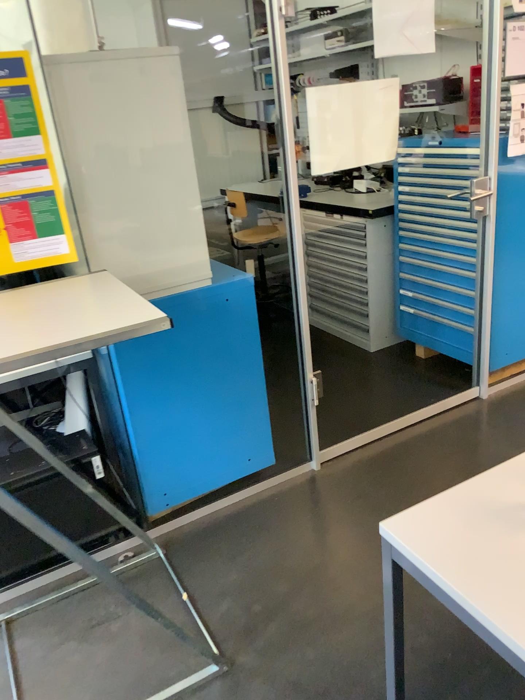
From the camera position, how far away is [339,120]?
2.16 meters

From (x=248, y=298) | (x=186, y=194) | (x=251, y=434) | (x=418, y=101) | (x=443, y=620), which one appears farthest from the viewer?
(x=418, y=101)

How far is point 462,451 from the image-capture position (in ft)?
8.40

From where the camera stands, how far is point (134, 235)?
196cm

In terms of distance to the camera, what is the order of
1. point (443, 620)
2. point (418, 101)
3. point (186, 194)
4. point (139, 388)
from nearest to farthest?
1. point (443, 620)
2. point (186, 194)
3. point (139, 388)
4. point (418, 101)

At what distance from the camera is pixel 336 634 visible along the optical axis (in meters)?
1.76

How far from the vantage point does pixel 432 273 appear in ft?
10.6

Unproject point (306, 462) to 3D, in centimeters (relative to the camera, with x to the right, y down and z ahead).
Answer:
(20, 53, 259)

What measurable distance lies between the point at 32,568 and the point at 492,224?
2.39 meters

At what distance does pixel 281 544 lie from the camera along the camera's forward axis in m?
2.15

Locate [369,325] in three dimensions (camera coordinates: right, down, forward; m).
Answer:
(0.69, -0.11, 3.69)

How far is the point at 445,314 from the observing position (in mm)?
3191

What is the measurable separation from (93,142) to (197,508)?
144 centimetres

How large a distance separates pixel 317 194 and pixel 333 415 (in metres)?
1.52

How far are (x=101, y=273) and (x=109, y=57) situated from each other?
660mm

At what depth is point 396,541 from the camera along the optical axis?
1101 millimetres

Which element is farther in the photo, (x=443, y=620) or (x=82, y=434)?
(x=82, y=434)

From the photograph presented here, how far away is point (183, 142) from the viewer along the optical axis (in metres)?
1.94

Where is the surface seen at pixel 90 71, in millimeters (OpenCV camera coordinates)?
(-515, -816, 1748)

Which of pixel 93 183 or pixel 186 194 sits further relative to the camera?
pixel 186 194

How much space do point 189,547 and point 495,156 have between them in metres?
2.11

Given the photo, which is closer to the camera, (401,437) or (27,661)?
(27,661)

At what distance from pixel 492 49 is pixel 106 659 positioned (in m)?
2.68
